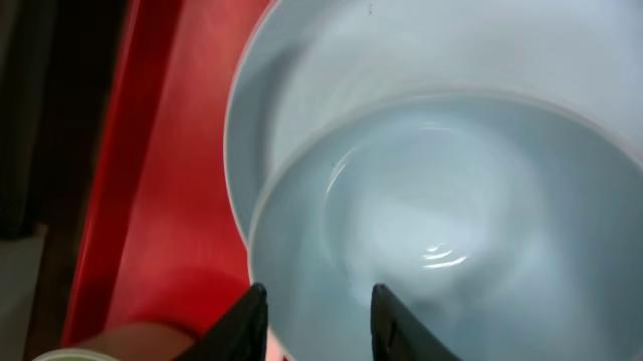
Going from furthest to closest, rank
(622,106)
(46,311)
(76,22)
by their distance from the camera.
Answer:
(46,311) → (76,22) → (622,106)

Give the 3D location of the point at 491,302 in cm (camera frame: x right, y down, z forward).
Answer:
(7.4, 5.2, 13.8)

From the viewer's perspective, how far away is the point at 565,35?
0.120 m

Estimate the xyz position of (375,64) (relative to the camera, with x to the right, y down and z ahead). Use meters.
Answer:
(0.024, -0.049, 0.139)

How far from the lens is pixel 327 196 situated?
0.489ft

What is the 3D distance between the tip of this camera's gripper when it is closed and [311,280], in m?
0.049

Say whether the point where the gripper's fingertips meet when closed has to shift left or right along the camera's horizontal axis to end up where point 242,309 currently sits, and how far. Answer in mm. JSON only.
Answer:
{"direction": "left", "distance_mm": 17}

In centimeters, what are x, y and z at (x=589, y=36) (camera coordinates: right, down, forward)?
(9.8, -5.2, 11.7)

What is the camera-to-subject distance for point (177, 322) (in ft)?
0.629

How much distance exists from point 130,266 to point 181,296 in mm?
37

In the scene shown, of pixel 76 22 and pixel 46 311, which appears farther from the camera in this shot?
pixel 46 311

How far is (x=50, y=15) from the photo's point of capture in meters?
0.166

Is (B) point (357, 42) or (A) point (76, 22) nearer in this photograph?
(B) point (357, 42)

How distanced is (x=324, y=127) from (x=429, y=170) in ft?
0.163

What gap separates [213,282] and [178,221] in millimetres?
39

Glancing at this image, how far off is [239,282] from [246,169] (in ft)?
0.222

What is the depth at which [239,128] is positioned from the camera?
0.143 meters

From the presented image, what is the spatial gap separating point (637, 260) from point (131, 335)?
23.3 cm

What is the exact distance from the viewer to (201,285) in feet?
0.601

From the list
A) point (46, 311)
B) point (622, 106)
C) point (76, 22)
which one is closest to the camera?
point (622, 106)

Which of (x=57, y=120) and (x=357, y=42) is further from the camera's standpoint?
(x=57, y=120)

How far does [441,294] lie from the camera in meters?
0.143

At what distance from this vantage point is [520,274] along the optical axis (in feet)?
0.447

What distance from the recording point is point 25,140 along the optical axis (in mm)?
182

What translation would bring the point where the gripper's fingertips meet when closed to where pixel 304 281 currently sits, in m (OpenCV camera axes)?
(-0.006, 0.009, 0.047)

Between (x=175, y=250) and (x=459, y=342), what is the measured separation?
0.495 feet

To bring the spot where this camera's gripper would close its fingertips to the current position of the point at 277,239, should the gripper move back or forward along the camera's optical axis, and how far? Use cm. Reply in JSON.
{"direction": "forward", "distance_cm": 5.0}
